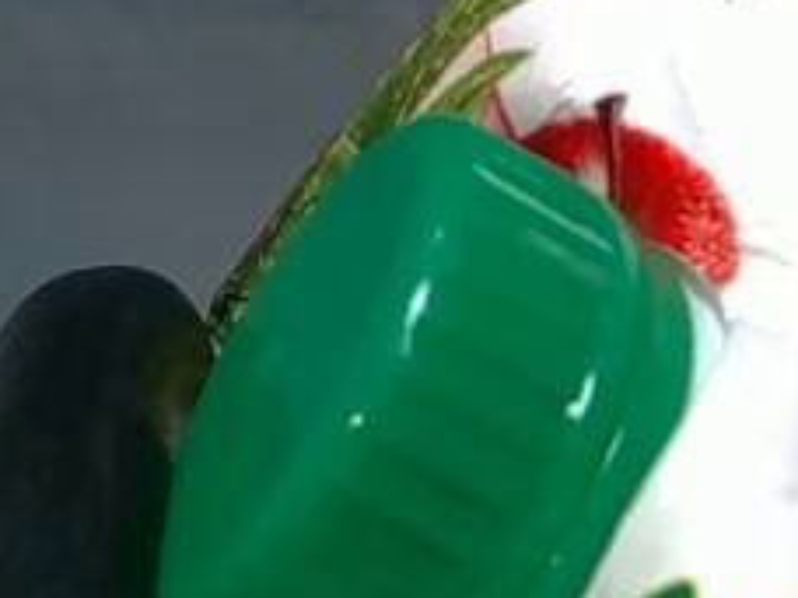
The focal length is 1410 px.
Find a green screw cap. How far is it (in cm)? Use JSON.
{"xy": [446, 396], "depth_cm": 6.2}
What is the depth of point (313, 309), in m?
0.068
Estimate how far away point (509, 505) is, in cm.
6.2
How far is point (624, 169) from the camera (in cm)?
7.4
